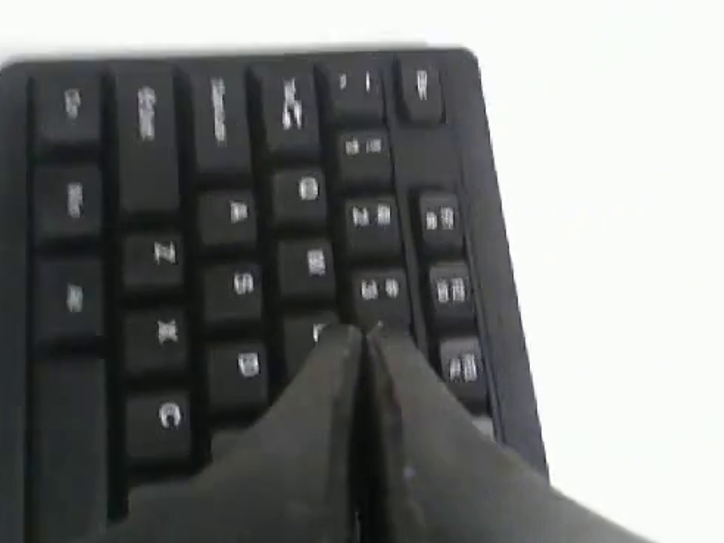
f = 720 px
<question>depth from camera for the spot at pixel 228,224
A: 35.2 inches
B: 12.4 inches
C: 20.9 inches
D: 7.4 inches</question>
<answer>D: 7.4 inches</answer>
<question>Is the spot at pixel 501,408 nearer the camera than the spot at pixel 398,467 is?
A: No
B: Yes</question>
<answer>A: No</answer>
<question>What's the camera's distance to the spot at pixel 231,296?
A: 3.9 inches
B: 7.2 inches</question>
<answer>B: 7.2 inches</answer>
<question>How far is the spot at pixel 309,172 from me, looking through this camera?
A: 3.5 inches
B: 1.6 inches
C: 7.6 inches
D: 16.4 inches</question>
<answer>C: 7.6 inches</answer>
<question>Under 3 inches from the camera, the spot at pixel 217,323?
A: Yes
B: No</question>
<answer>B: No</answer>
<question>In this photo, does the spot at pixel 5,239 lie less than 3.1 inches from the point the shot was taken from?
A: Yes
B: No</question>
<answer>B: No</answer>
